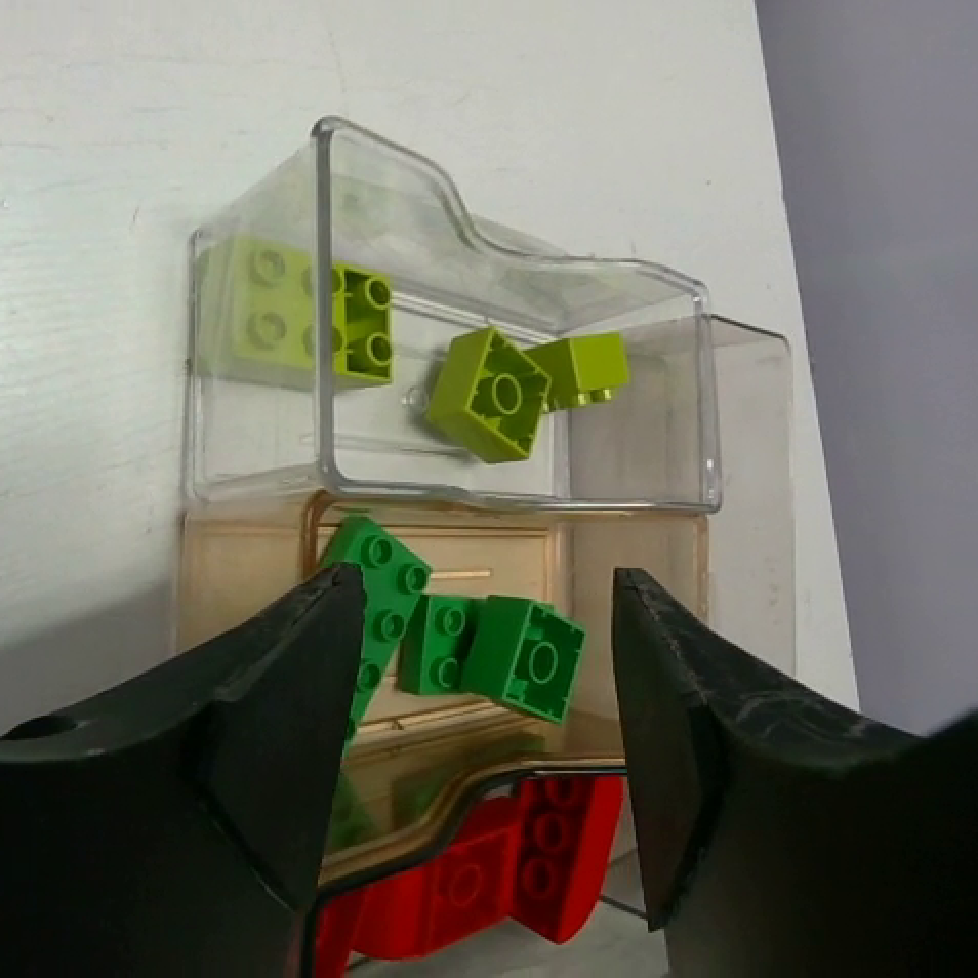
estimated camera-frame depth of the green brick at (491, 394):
0.26m.
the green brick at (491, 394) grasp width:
0.04m.
